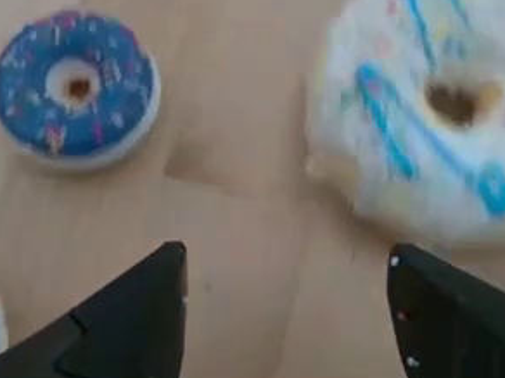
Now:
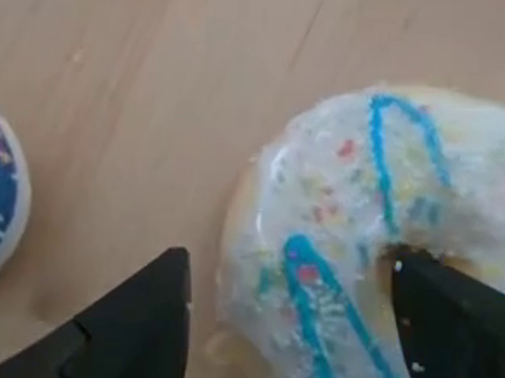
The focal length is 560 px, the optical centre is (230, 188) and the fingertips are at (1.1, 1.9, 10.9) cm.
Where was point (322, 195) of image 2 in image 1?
[378, 39]
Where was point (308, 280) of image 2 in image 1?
[376, 93]
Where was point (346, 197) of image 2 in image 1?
[396, 39]
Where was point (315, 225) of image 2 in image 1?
[376, 58]
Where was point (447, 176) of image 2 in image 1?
[467, 20]
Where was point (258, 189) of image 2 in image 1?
[331, 43]
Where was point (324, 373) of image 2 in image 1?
[397, 154]
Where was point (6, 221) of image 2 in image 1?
[149, 93]
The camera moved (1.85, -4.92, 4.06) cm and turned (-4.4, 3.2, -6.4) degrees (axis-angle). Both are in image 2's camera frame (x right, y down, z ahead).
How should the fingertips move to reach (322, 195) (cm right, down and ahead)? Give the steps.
Match in image 1: (378, 39)
Lens distortion: small
Corrected for the turn = (378, 39) rotated by (4.4, -3.2, 6.4) degrees = (366, 10)
Parallax in y = 10 - 195 = -185 px
Pixels from centre = 10 - 188 = -178 px
Depth = (focal length × move down - pixels from centre × move ahead) / parallax = (560 × (-4.92) - (-178) × 4.06) / (-185) = (-2755.2 - (-722.68)) / (-185) = -2032.52 / (-185) = 11.0 cm
Right of the camera = (x - centre x) × depth / focal length = (322 - 230) × 11.0 / 560 = 1.8 cm
Down from the camera = (y - centre y) × depth / focal length = (195 - 188) × 11.0 / 560 = 0.1 cm
From the fingertips = (right, down, depth) - fingertips = (1.8, 0.1, 11.0) - (1.1, 1.9, 10.9) = (0.7, -1.8, 0.1) cm
Between the fingers? maybe
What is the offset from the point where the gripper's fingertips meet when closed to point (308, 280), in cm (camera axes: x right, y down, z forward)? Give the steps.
Match in image 1: (376, 93)
Lens distortion: small
Corrected for the turn = (376, 93) rotated by (4.4, -3.2, 6.4) degrees = (357, 65)
Parallax in y = 65 - 280 = -215 px
Pixels from centre = 65 - 188 = -123 px
Depth = (focal length × move down - pixels from centre × move ahead) / parallax = (560 × (-4.92) - (-123) × 4.06) / (-215) = (-2755.2 - (-499.38)) / (-215) = -2255.82 / (-215) = 10.5 cm
Right of the camera = (x - centre x) × depth / focal length = (308 - 230) × 10.5 / 560 = 1.5 cm
Down from the camera = (y - centre y) × depth / focal length = (280 - 188) × 10.5 / 560 = 1.7 cm
From the fingertips = (right, down, depth) - fingertips = (1.5, 1.7, 10.5) - (1.1, 1.9, 10.9) = (0.4, -0.2, -0.4) cm
Between the fingers? yes
